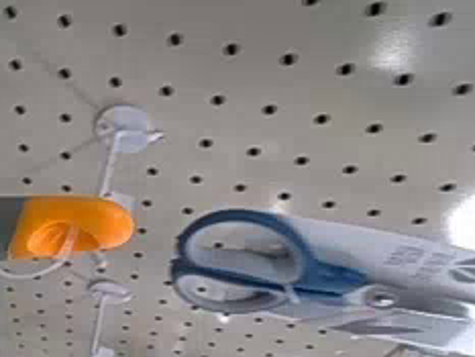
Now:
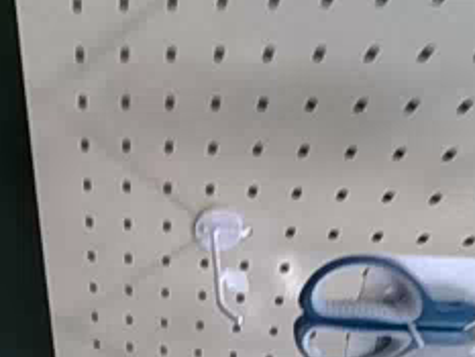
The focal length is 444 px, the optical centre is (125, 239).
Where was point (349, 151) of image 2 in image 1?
[286, 58]
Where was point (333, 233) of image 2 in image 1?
[253, 151]
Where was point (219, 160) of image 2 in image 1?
[126, 47]
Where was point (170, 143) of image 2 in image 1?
[65, 18]
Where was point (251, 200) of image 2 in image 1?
[164, 102]
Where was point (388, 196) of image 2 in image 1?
[322, 119]
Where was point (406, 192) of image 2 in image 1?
[343, 117]
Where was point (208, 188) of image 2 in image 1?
[114, 81]
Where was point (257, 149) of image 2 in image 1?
[174, 42]
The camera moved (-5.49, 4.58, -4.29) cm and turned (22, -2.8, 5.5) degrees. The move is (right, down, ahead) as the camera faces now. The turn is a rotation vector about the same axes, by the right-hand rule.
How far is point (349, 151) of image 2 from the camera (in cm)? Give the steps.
In image 1: (286, 58)
Lens distortion: small
Corrected for the turn = (286, 58) rotated by (-22, 2.8, -5.5) degrees = (288, 222)
Shift in y = 222 - 151 = 71 px
Pixels from centre = 222 - 239 = -17 px
Depth = (focal length * move down - pixels from centre * move ahead) / shift = (444 * 4.58 - (-17) * (-4.29)) / 71 = (2033.52 - 72.93) / 71 = 1960.59 / 71 = 27.6 cm
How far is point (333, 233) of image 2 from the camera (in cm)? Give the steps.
In image 1: (253, 151)
Lens distortion: small
Corrected for the turn = (253, 151) rotated by (-22, 2.8, -5.5) degrees = (275, 310)
Shift in y = 310 - 233 = 77 px
Pixels from centre = 310 - 239 = 71 px
Depth = (focal length * move down - pixels from centre * move ahead) / shift = (444 * 4.58 - 71 * (-4.29)) / 77 = (2033.52 - (-304.59)) / 77 = 2338.11 / 77 = 30.4 cm
